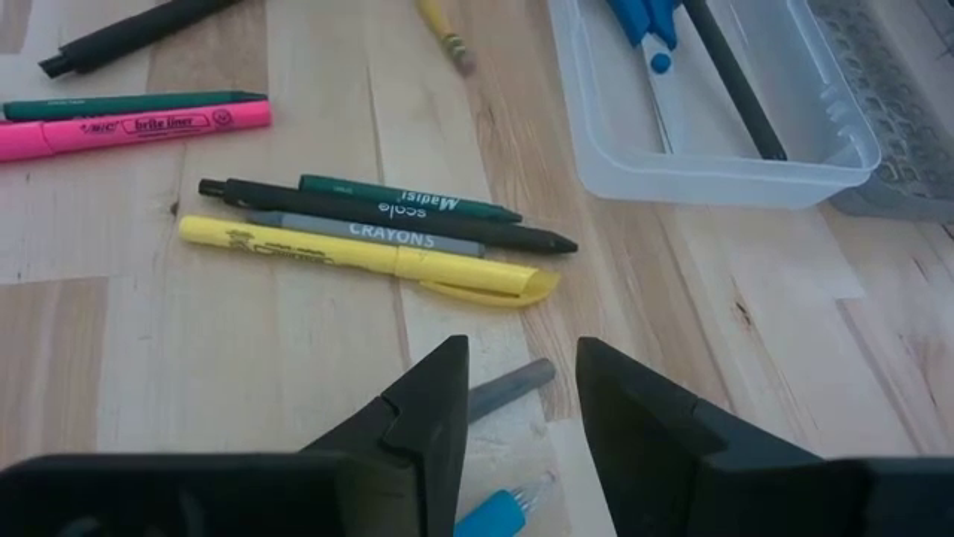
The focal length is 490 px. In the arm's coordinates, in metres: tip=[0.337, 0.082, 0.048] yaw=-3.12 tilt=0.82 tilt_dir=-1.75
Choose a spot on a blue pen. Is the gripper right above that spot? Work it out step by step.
Blue pen: pixel (500, 513)
Spot straight below the gripper: (470, 405)
Offset right in the image ≈ 0.008 m
Offset up in the image ≈ -0.034 m
Image right, in the arm's axes = (cos(yaw), sin(yaw)) = (cos(-3.12), sin(-3.12)) = (-1.000, -0.022)
Image up, in the arm's axes = (-sin(yaw), cos(yaw)) = (0.022, -1.000)
Move = offset right · image right + offset up · image up = 0.008 · (-1.000, -0.022) + (-0.034) · (0.022, -1.000) = (-0.009, 0.034) m
Target = tip + move = (0.337, 0.082) + (-0.009, 0.034) = (0.328, 0.116) m
Distance to move = √((-0.009)² + 0.034²) = 0.035 m
Lined up (within 0.02 m)? 0.035 ≥ 0.02, so no
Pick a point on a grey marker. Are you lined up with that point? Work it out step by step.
Grey marker: pixel (507, 391)
Spot straight below the gripper: (470, 405)
Offset right in the image ≈ 0.013 m
Offset up in the image ≈ 0.005 m
Image right, in the arm's axes = (cos(yaw), sin(yaw)) = (cos(-3.12), sin(-3.12)) = (-1.000, -0.022)
Image up, in the arm's axes = (-sin(yaw), cos(yaw)) = (0.022, -1.000)
Move = offset right · image right + offset up · image up = 0.013 · (-1.000, -0.022) + 0.005 · (0.022, -1.000) = (-0.013, -0.005) m
Target = tip + move = (0.337, 0.082) + (-0.013, -0.005) = (0.324, 0.077) m
Distance to move = √((-0.013)² + (-0.005)²) = 0.014 m
Lined up (within 0.02 m)? 0.014 < 0.02, so yes
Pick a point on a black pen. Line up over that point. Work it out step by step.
Black pen: pixel (731, 90)
Spot straight below the gripper: (470, 405)
Offset right in the image ≈ 0.134 m
Offset up in the image ≈ 0.162 m
Image right, in the arm's axes = (cos(yaw), sin(yaw)) = (cos(-3.12), sin(-3.12)) = (-1.000, -0.022)
Image up, in the arm's axes = (-sin(yaw), cos(yaw)) = (0.022, -1.000)
Move = offset right · image right + offset up · image up = 0.134 · (-1.000, -0.022) + 0.162 · (0.022, -1.000) = (-0.130, -0.165) m
Target = tip + move = (0.337, 0.082) + (-0.130, -0.165) = (0.207, -0.083) m
Distance to move = √((-0.130)² + (-0.165)²) = 0.210 m
Lined up before the move (within 0.02 m)? 0.210 ≥ 0.02, so no
